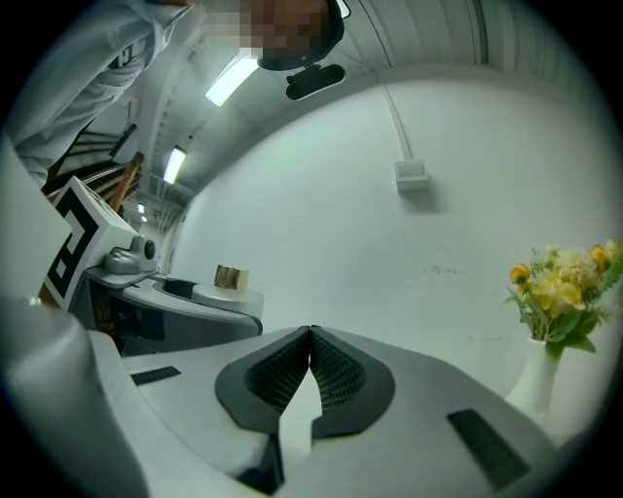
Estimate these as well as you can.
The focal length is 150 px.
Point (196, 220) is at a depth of 133.5 cm.
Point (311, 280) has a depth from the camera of 43.0 cm.
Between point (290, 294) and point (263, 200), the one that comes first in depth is point (290, 294).
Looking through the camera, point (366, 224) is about 38.6 cm away.
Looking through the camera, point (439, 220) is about 28.7 cm away.
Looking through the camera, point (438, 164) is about 30.8 cm away.
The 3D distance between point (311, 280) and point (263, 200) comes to 47.9 cm.
